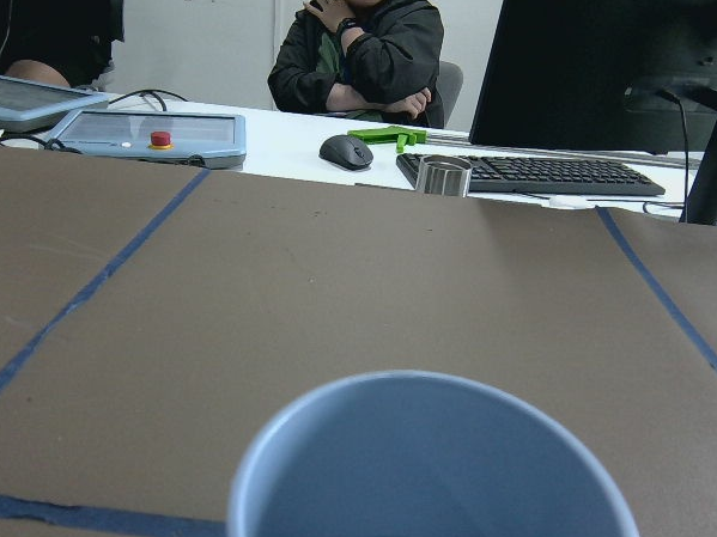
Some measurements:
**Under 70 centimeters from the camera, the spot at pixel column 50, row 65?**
nope

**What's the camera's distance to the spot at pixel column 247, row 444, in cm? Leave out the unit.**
25.3

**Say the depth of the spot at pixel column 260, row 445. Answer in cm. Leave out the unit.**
18.0

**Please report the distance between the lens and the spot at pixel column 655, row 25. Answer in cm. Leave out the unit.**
59.1

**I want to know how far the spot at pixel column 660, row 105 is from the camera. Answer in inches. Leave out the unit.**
25.4

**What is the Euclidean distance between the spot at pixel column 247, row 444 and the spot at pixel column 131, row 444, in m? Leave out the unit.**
0.051

